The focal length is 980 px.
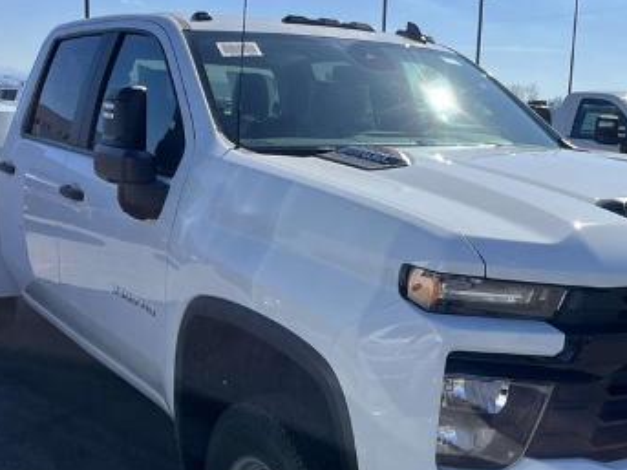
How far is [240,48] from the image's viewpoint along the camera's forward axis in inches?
156

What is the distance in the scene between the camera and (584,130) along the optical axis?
13.2m

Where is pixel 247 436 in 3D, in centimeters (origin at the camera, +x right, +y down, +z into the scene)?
(-20, 62, 302)

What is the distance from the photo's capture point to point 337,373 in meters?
2.58

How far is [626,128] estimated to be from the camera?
1271 cm

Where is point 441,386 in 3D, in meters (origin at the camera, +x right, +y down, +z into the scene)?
(0.31, 0.37, 2.33)

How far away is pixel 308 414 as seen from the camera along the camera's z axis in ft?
9.17

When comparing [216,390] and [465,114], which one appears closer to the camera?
[216,390]

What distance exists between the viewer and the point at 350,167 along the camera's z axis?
10.4ft

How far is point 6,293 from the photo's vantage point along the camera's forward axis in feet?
19.8

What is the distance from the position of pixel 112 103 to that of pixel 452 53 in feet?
6.20

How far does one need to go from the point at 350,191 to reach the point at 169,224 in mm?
994

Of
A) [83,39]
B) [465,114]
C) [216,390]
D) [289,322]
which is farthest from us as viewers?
[83,39]

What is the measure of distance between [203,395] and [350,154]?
3.20ft

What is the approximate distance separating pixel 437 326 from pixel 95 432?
340cm

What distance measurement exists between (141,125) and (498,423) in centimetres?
184

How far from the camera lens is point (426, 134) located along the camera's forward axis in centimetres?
394

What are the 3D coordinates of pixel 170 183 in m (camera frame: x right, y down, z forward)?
(-0.51, -0.18, 3.61)

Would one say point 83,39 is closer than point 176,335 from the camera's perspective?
No

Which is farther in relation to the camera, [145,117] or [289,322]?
[145,117]

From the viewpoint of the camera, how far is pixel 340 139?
3747 mm

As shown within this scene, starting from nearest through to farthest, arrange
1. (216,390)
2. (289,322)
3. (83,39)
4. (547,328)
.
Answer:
(547,328) → (289,322) → (216,390) → (83,39)

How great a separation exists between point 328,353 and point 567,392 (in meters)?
0.65
